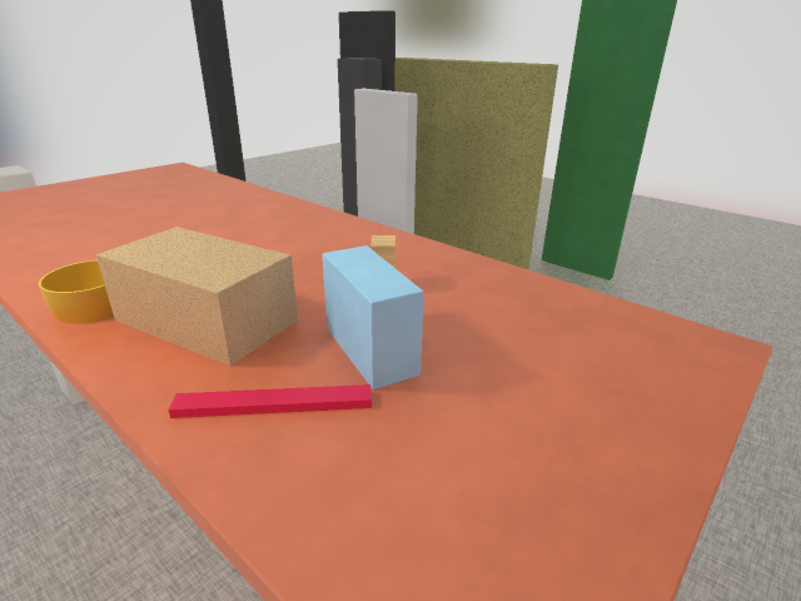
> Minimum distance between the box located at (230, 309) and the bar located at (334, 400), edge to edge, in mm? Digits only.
60
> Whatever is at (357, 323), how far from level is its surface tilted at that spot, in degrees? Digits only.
90
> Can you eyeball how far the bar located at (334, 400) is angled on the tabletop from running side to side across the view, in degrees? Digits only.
5
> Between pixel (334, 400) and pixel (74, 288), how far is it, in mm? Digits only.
475
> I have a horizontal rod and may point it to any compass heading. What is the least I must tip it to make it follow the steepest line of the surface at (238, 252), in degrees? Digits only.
0
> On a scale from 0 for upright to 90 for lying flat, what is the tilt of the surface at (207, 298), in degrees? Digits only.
0
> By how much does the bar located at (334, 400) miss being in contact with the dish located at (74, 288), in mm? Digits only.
236
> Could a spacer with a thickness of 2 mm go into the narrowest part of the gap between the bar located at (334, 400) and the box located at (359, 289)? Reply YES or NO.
YES
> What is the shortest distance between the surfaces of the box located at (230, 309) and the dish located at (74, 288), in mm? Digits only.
11
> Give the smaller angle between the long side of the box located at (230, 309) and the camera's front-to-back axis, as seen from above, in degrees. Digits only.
62
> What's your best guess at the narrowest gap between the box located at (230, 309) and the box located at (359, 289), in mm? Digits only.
48
